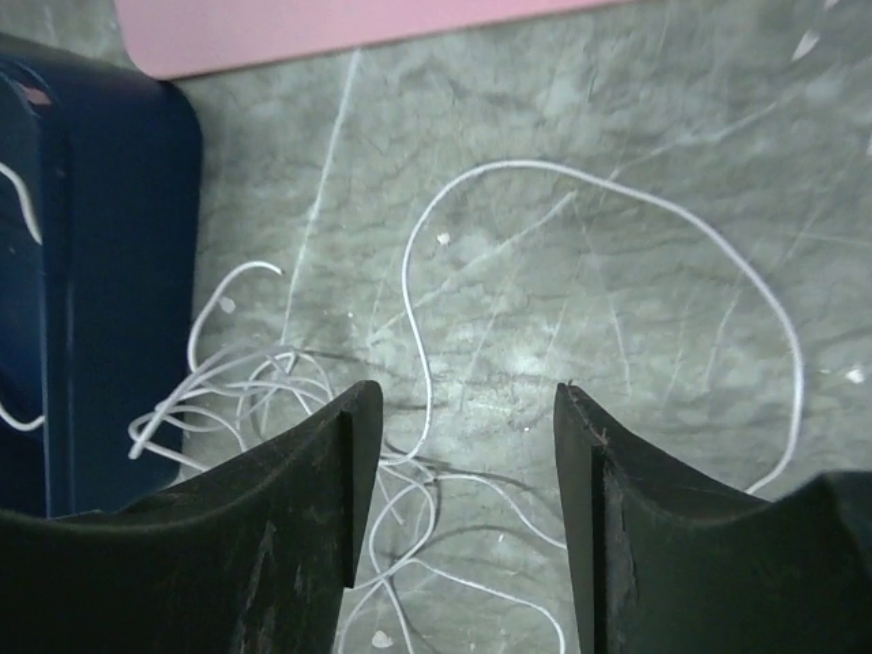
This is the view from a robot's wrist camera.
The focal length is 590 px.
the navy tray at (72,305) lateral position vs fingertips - 129 millimetres left
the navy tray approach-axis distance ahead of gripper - 44 millimetres
